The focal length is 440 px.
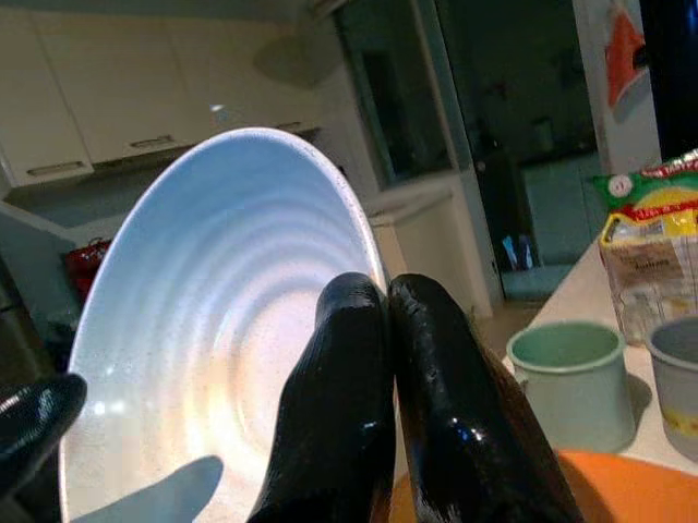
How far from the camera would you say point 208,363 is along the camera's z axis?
0.192 meters

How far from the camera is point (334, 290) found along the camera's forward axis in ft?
0.284

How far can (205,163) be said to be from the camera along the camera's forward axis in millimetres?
161

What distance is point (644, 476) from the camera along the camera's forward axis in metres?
0.225

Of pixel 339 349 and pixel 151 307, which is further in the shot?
pixel 151 307

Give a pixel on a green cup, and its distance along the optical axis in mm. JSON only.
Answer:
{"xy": [568, 381], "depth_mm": 315}

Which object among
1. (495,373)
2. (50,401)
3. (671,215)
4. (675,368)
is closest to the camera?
(495,373)

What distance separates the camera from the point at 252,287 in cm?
18.5

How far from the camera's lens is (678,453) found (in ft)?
0.992

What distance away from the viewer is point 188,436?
182 millimetres

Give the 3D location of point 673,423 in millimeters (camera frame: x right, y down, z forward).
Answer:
(227, 117, 306)

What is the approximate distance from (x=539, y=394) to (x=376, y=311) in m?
0.301

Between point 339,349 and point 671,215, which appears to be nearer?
point 339,349

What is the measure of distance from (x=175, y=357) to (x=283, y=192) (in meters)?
0.095

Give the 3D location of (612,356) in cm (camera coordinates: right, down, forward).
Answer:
(18.8, 7.1, 31.1)

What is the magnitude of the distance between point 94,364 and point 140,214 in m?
0.069

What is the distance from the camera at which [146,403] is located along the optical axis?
189 millimetres

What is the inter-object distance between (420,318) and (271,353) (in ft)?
0.365
